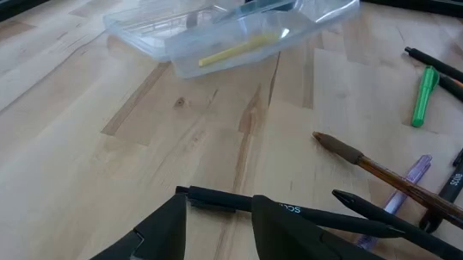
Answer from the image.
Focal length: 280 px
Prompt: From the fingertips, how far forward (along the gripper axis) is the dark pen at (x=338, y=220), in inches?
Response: ~2.4 in

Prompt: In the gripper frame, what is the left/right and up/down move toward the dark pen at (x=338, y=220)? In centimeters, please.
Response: right 8.5 cm, then down 4.6 cm

